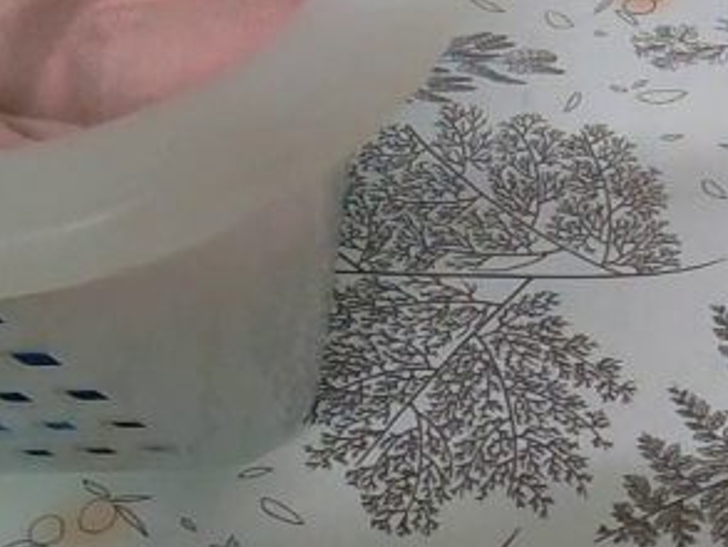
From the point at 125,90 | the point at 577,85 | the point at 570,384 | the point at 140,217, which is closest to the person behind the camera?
the point at 140,217

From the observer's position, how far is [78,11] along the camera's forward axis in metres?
0.131

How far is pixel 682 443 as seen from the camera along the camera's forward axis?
16.7 cm

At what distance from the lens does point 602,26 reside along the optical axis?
243mm

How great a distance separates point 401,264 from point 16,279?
5.23 inches

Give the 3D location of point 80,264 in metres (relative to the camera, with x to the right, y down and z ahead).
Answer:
(-0.021, -0.001, 0.075)

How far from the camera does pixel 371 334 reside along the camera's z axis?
19.4cm

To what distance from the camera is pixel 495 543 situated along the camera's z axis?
161 millimetres

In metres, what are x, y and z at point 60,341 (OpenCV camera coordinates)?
(-0.035, 0.008, 0.116)

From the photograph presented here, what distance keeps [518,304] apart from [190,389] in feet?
0.253

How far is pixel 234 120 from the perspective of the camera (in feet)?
0.254

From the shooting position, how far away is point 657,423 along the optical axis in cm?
17.0

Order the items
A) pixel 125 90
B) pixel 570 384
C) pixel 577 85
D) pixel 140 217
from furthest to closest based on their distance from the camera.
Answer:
1. pixel 577 85
2. pixel 570 384
3. pixel 125 90
4. pixel 140 217

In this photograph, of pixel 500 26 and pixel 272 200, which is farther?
pixel 500 26

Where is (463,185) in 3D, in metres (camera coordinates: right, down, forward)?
(0.022, -0.020, 0.215)

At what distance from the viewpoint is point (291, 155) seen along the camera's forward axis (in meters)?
0.076

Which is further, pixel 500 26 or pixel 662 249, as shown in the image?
pixel 500 26

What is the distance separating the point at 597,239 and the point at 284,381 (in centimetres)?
7.8

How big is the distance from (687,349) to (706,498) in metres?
0.031

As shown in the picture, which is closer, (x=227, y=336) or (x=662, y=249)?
(x=227, y=336)

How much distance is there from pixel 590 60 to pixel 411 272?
0.077 metres

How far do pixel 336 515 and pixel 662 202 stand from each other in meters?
0.095

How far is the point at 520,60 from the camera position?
23.9cm
